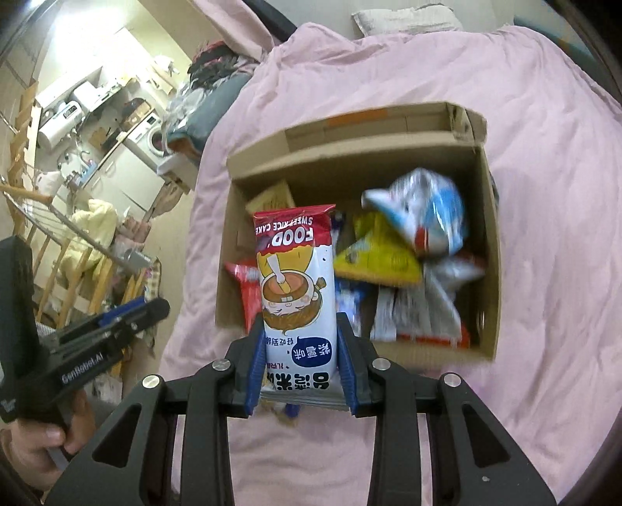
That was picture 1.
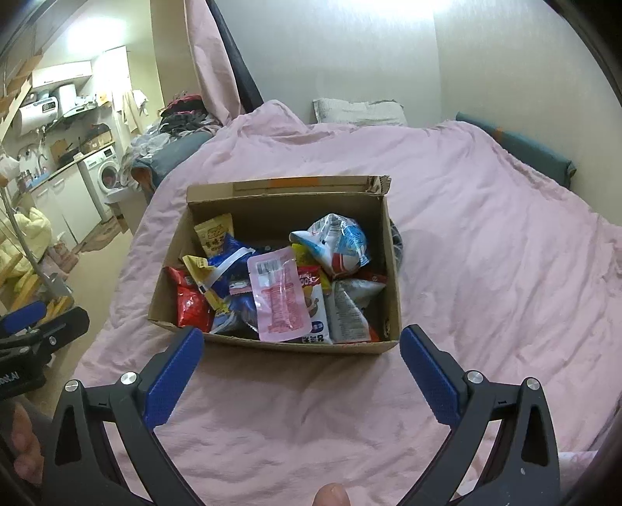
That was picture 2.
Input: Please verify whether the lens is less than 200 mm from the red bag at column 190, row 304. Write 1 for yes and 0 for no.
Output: 0
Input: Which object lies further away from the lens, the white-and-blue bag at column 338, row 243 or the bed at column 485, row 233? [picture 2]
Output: bed
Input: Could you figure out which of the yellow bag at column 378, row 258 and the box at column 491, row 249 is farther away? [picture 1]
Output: yellow bag
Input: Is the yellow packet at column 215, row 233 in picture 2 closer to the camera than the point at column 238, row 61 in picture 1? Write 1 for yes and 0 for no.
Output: 1
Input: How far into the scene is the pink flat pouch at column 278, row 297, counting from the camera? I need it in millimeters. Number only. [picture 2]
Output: 269
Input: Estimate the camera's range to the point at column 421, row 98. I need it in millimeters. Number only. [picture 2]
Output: 1327
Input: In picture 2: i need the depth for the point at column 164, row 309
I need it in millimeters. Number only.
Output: 268
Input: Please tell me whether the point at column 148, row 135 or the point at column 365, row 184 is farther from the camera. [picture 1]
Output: point at column 148, row 135
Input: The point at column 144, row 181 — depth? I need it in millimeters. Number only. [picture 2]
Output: 514
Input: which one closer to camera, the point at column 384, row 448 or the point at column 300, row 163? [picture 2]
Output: point at column 384, row 448
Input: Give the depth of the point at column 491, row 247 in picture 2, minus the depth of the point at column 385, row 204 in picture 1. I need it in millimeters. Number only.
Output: 173
